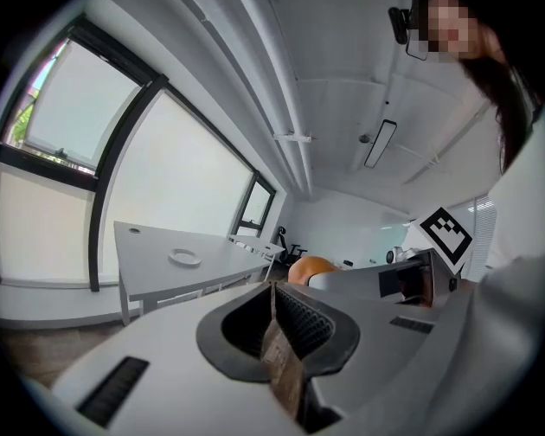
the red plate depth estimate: Not found
